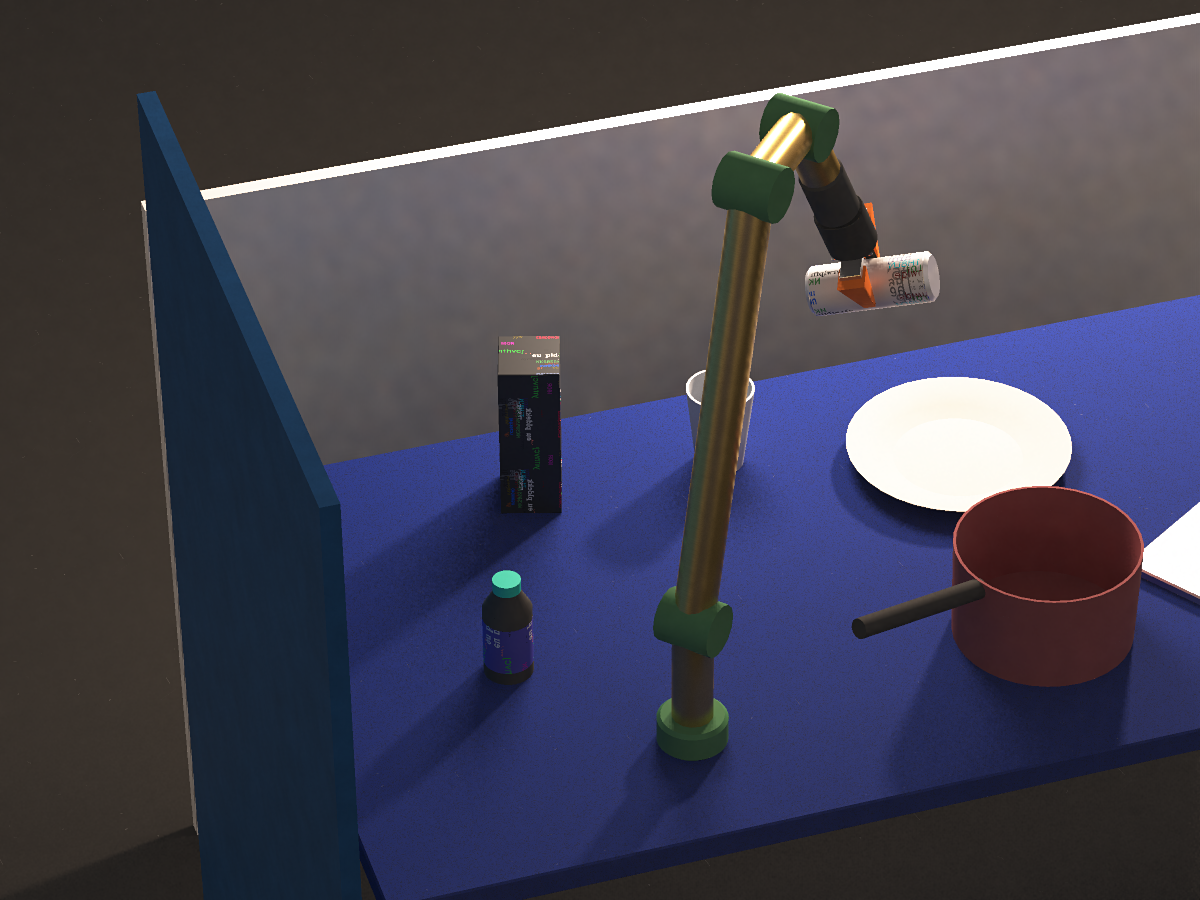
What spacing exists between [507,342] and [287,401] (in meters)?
0.68

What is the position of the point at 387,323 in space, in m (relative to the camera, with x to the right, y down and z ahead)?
(-0.248, -0.148, 5.094)

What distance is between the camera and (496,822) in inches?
173.65

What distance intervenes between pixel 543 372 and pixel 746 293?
51.1cm

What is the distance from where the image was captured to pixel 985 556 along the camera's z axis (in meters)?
4.69

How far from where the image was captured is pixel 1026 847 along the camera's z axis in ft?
17.81

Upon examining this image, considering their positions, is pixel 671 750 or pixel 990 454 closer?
pixel 671 750

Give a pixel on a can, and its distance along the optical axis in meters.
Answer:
(885, 282), 4.546 meters

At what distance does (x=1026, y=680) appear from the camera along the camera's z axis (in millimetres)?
4575

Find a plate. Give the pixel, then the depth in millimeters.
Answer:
(956, 441), 4916 millimeters

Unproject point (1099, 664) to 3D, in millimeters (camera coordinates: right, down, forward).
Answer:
(523, 225, 4577)

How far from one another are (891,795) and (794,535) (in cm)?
44.0

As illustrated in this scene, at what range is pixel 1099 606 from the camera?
4522 mm

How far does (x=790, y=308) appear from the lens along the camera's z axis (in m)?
5.27

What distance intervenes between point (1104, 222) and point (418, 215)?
886 millimetres

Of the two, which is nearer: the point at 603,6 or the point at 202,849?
the point at 202,849

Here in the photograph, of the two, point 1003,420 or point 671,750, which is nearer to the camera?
point 671,750

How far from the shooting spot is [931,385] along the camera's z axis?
16.318ft

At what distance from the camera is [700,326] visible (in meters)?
5.24
